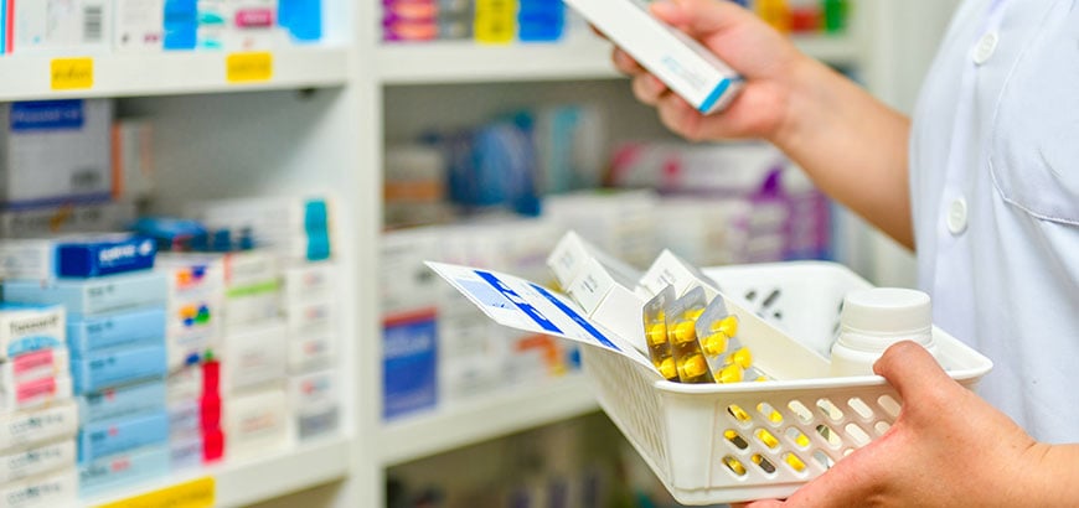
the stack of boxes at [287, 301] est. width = 0.074m
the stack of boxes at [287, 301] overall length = 0.163m
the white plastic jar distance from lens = 0.978m
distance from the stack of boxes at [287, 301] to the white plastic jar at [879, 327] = 0.468m
